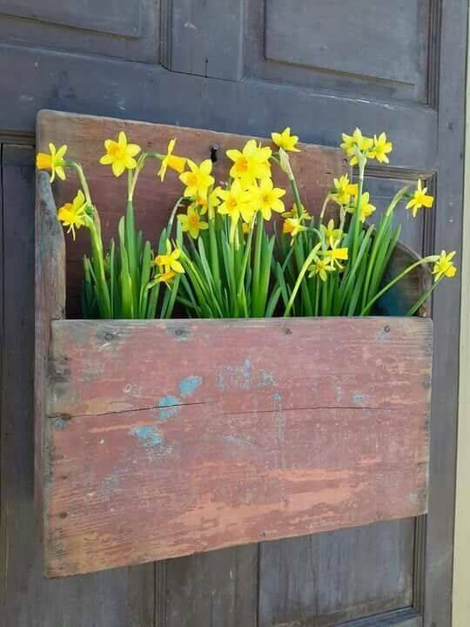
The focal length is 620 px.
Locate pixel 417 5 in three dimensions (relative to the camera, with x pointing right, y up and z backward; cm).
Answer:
(34, 58, -116)

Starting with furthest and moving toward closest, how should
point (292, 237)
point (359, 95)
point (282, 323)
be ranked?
1. point (359, 95)
2. point (292, 237)
3. point (282, 323)

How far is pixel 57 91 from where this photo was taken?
896 mm

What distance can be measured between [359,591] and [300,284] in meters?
0.64

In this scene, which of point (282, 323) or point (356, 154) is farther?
point (356, 154)

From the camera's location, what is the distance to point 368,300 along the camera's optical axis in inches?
35.1

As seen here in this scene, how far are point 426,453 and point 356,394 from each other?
160 millimetres

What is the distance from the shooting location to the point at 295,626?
111cm

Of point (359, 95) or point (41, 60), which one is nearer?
point (41, 60)

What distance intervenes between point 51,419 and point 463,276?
88 cm

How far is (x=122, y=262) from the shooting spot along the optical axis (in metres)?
0.75

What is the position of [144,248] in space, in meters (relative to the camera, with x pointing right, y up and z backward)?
(-0.12, 0.09, -0.83)

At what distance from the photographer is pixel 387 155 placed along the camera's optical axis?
1.13 meters

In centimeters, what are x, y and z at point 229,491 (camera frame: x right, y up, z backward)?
(-1, -22, -77)

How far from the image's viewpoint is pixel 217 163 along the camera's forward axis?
37.5 inches

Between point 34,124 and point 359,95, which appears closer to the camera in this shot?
point 34,124

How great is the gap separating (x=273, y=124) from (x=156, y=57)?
22cm

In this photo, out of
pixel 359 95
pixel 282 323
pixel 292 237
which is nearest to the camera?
pixel 282 323

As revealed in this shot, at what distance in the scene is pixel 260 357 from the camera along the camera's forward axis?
0.77 meters

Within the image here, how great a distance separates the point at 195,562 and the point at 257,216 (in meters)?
0.58

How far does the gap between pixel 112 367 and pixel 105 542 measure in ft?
0.68

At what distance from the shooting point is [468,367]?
1.25 m

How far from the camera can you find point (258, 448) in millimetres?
782
